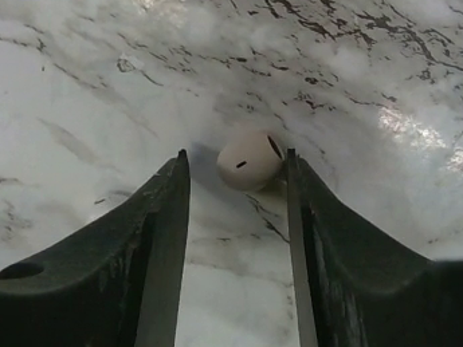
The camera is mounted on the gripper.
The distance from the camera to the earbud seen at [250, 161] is 14.6 cm.
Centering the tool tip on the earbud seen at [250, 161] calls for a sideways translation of 0.4 cm right.
